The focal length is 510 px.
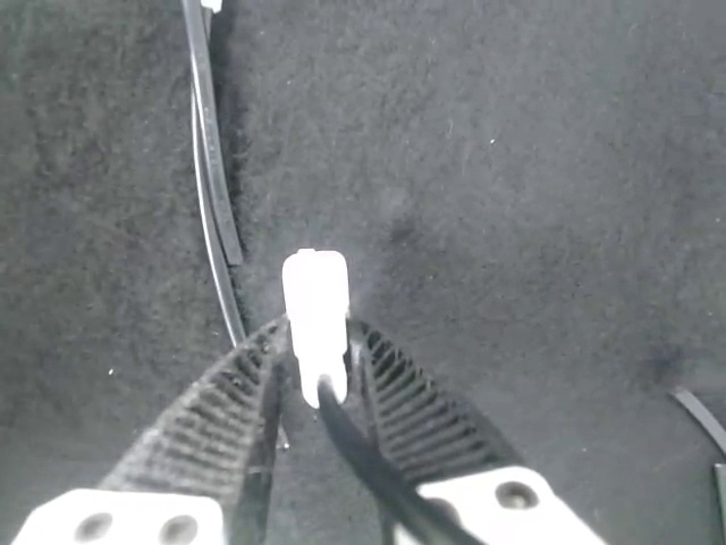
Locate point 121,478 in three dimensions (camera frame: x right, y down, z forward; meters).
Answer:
(-0.037, 0.033, 0.081)

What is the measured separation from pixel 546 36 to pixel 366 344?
100 millimetres

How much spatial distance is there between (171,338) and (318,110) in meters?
0.080

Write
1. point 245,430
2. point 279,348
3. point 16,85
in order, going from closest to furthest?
point 245,430, point 279,348, point 16,85

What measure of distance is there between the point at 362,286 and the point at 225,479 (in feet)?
0.270

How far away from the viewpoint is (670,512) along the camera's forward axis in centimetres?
17.6

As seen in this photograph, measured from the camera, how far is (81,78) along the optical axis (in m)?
0.141

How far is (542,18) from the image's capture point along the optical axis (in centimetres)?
14.4

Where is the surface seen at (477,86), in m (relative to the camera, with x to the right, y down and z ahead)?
(0.034, -0.051, 0.147)

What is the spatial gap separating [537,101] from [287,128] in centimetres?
7.2

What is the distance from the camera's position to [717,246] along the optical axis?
0.522ft

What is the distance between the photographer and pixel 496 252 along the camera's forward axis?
6.13 inches

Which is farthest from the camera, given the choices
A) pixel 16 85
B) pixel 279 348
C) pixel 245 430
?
pixel 16 85

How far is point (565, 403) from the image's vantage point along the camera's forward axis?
16.6cm

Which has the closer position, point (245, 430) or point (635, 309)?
point (245, 430)

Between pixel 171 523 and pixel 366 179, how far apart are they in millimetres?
103

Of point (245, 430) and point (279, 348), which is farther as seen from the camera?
point (279, 348)

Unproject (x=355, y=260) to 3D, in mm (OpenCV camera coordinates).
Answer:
(0, -1, 154)

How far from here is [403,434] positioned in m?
0.089

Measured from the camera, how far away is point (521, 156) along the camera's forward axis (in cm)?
15.1

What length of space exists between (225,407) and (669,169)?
142 millimetres

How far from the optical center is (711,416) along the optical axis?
167 mm

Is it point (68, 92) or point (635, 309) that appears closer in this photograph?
point (68, 92)
